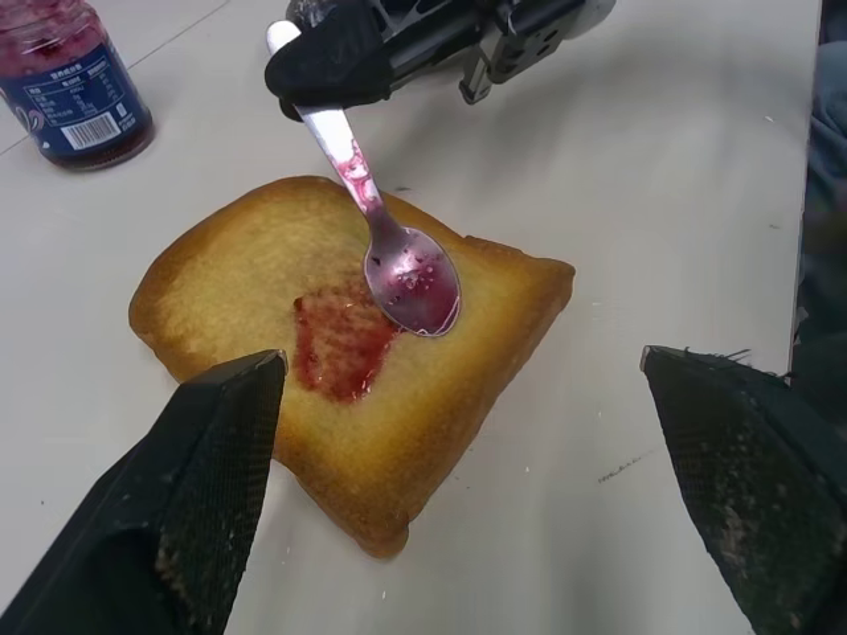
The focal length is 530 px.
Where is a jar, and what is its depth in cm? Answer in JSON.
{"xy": [66, 85], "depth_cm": 23.9}
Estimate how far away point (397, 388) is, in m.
0.157
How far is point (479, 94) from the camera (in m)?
0.233
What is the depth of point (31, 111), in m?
0.243
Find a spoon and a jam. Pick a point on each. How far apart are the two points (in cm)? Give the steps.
Spoon: pixel (410, 274), depth ≈ 16.8 cm
Jam: pixel (346, 336), depth ≈ 16.9 cm
Difference in the image plane ≈ 2.9 cm
Depth difference = 16.9 − 16.8 = 0.1 cm
Straight-line distance = √(difference in the image plane² + depth difference²) = √(2.9² + 0.1²) = 2.9 cm
